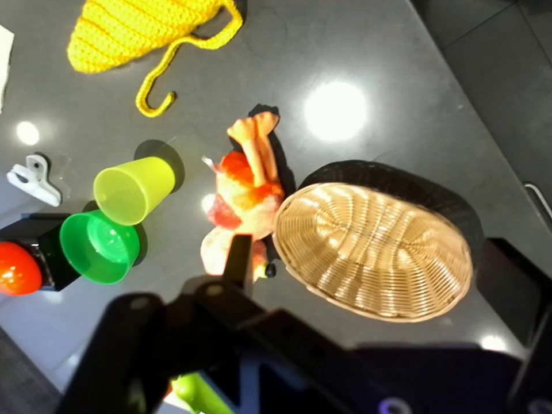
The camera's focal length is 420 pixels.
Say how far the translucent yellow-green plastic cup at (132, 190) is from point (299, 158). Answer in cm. 22.2
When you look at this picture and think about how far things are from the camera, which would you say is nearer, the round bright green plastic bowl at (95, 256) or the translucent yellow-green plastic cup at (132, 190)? translucent yellow-green plastic cup
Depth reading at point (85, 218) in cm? 62.0
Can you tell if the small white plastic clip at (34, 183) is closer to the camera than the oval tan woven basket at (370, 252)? no
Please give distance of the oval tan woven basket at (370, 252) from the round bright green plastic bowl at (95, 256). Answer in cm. 42.7
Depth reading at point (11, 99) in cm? 62.0
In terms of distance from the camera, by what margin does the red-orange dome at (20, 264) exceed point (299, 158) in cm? 10.8
